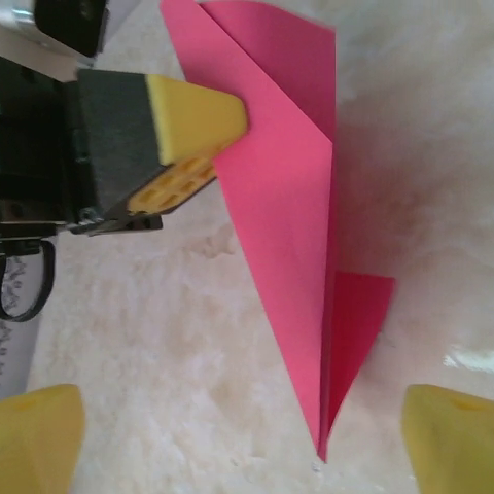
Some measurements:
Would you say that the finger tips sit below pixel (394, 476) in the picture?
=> No.
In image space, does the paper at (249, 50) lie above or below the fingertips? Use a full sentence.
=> In the image, the paper at (249, 50) is above the fingertips.
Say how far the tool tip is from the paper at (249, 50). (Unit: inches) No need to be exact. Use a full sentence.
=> The gap from the gripper tips to the paper at (249, 50) is around 5 inches.
